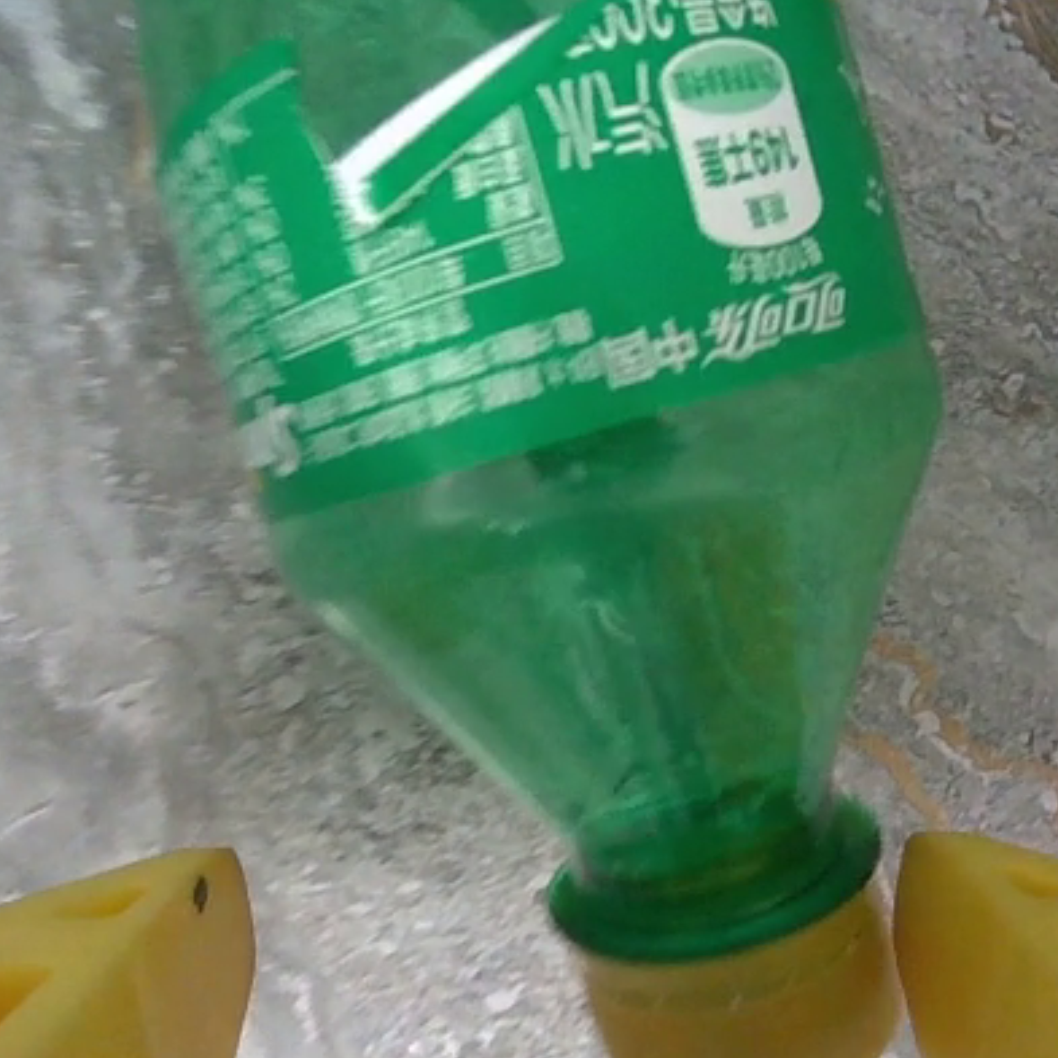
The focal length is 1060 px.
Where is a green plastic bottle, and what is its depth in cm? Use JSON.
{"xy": [520, 170], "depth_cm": 6.7}
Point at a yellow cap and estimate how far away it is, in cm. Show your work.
Location: (755, 1032)
Edge pixels: (607, 1047), (894, 985)
Size in pixels = sqrt((894 - 607)^2 + (1047 - 985)^2) = 294 px
Real size ≈ 2.5 cm
Depth = focal length * real size / size in pixels = 1060 * 2.5 / 294 = 9.0 cm
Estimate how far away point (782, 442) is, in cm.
7.4
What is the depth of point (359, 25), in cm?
6.9
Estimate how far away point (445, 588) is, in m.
0.07
